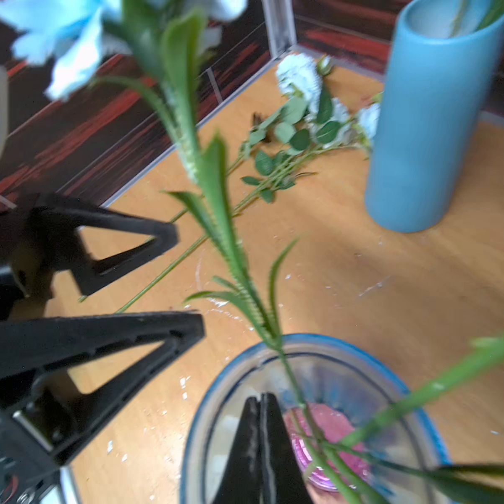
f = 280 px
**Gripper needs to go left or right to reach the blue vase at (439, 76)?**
Right

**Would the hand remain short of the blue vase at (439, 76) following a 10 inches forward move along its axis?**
No

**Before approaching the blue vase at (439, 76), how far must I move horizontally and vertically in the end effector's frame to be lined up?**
Right by 5.6 inches; up by 4.0 inches

